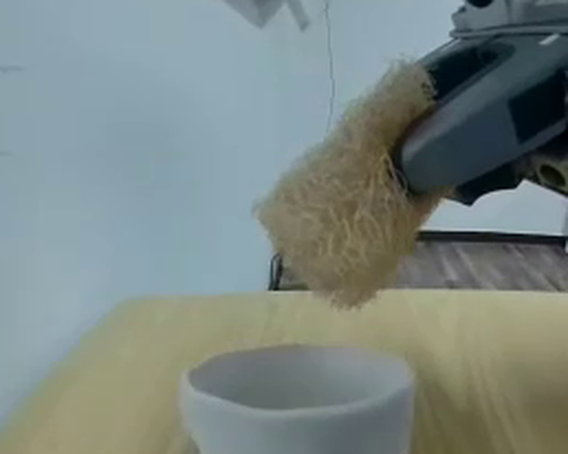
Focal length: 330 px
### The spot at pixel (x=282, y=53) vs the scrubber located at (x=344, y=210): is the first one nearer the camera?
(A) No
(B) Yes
A

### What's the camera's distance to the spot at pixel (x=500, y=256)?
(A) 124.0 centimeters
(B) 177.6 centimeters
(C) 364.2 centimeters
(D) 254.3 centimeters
B

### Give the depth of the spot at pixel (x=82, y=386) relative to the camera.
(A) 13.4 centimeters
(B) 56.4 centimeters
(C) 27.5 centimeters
C

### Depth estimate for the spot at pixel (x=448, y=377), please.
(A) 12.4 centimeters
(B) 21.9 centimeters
B

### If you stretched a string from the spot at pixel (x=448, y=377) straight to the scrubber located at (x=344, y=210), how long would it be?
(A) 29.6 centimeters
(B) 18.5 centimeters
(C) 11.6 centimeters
B

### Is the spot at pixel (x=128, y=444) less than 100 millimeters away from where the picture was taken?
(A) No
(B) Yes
A

